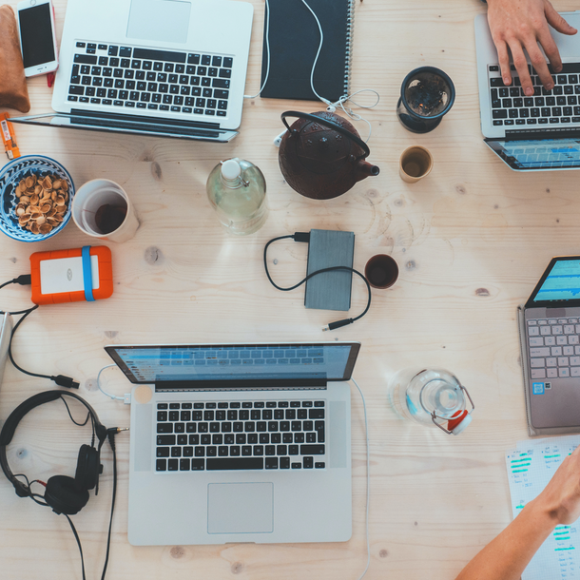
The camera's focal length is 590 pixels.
[request] Any idea how wide the open laptop at (x=240, y=443) is?
[reply] 0.328 m
[request] Is the width of the black over-ear headphones above 0.12 m?
[reply] Yes
[request] For the black notebook cover and the black over-ear headphones, whose distance to the camera is larger?
[reply] The black notebook cover
[request] How far into the scene is the open laptop at (x=240, y=443), counting from the camera?
[reply] 0.889 m
